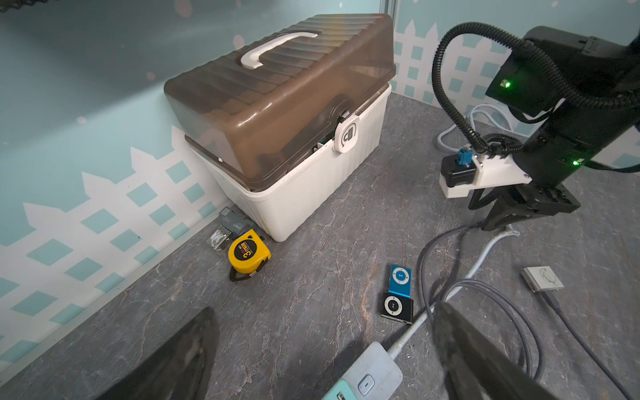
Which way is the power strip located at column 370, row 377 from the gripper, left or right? right
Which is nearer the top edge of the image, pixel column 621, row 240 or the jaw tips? pixel column 621, row 240
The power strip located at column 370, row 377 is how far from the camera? 9.7 in
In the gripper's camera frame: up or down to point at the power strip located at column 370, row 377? down
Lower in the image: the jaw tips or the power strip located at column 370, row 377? the power strip located at column 370, row 377
